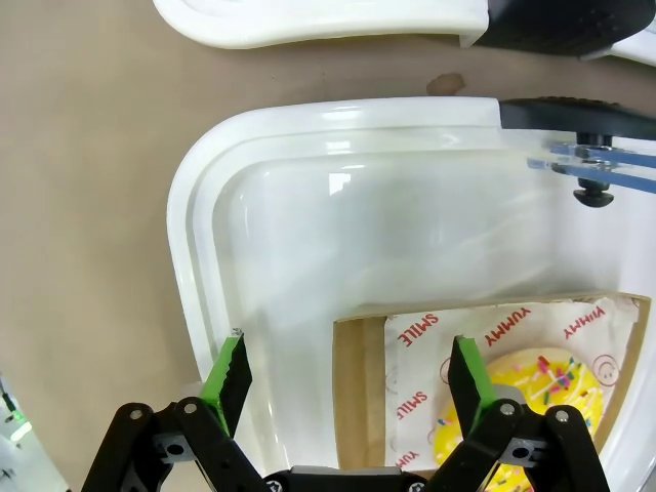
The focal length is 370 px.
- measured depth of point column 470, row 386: 109 millimeters
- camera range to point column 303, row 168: 143 millimeters
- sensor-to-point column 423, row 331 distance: 162 millimeters
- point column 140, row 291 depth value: 179 millimeters
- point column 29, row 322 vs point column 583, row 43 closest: point column 583, row 43
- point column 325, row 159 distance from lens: 141 millimeters
